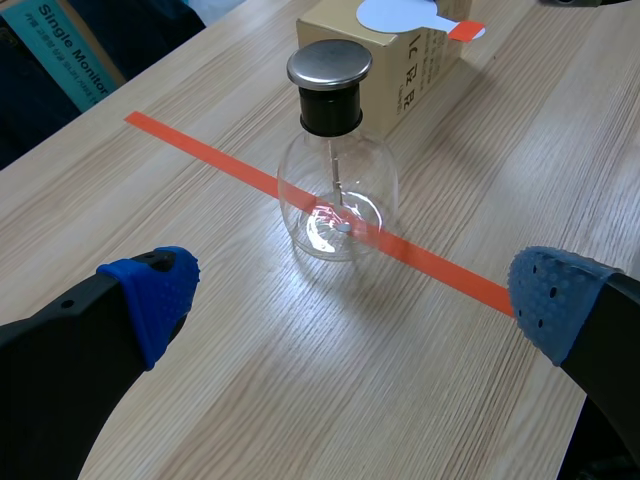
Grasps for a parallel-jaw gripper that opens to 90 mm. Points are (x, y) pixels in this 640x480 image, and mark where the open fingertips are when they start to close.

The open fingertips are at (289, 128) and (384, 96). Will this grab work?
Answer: Yes

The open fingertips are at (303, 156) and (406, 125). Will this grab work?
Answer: No

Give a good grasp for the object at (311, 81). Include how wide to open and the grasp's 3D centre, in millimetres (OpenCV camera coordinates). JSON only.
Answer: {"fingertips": [[284, 109], [381, 111]], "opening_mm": 61, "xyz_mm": [5, -86, 246]}

